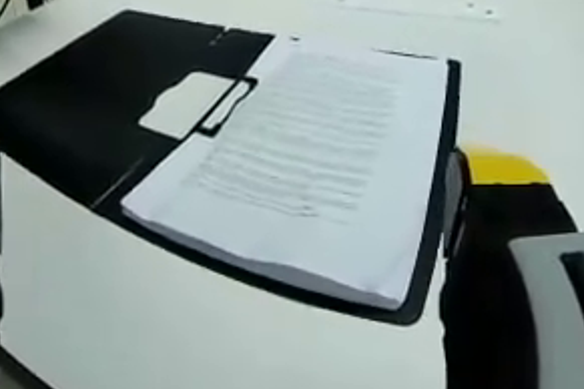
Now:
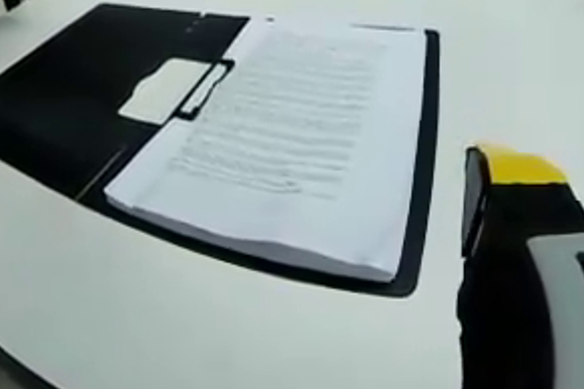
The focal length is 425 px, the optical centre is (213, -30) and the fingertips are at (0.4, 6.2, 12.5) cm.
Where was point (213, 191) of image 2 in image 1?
[230, 210]
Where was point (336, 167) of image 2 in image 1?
[352, 193]
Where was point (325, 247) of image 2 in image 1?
[337, 272]
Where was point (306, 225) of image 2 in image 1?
[319, 249]
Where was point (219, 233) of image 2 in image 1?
[234, 252]
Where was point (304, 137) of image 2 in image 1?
[321, 161]
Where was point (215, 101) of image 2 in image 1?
[236, 119]
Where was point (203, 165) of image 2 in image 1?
[221, 183]
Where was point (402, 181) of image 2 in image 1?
[415, 211]
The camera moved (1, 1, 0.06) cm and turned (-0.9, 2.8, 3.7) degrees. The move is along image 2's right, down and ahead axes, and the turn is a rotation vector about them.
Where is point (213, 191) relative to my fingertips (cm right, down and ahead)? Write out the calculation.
Same point in image 1: (230, 210)
Lens distortion: too large to triangulate
Depth by eye ≈ 27.5 cm
Right of the camera ≈ 0.0 cm
Down from the camera ≈ 15.8 cm
Offset = (right, down, depth) - fingertips = (0.0, 15.8, 27.5) - (0.4, 6.2, 12.5) = (-0.4, 9.6, 15.0) cm
Would closing now pinch that exact spot? no
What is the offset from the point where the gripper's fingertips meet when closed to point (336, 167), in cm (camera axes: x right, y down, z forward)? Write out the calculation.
Same point in image 1: (352, 193)
Lens distortion: too large to triangulate
Depth by eye ≈ 27.8 cm
Right of the camera ≈ 9.0 cm
Down from the camera ≈ 14.4 cm
Offset = (right, down, depth) - fingertips = (9.0, 14.4, 27.8) - (0.4, 6.2, 12.5) = (8.6, 8.2, 15.3) cm
Would closing now pinch that exact spot? no
